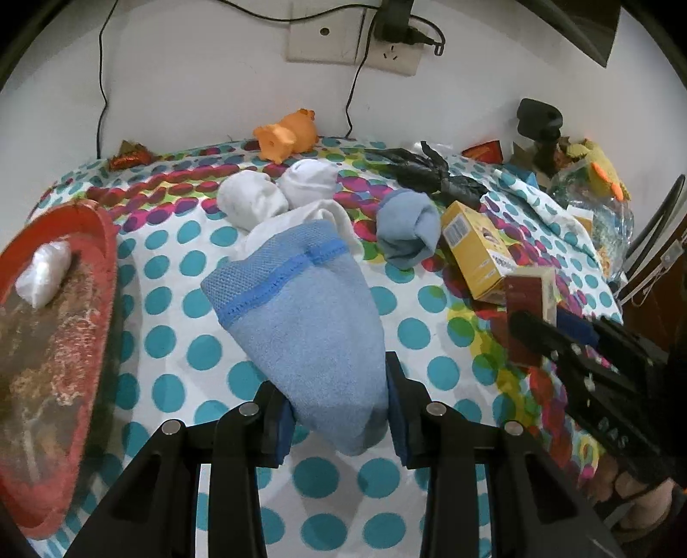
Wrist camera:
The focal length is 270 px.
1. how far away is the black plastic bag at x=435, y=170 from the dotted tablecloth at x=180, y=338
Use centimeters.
Around 28.0 cm, point to point.
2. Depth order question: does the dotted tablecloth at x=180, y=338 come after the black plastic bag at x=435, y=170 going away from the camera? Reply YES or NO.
NO.
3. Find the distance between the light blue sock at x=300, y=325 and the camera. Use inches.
Depth: 3.5 in.
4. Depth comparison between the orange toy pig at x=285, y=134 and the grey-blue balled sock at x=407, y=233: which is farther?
The orange toy pig lies farther out.
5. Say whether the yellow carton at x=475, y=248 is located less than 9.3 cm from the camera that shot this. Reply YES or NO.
NO.
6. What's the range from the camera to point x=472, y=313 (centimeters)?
Maybe 19.2 cm.
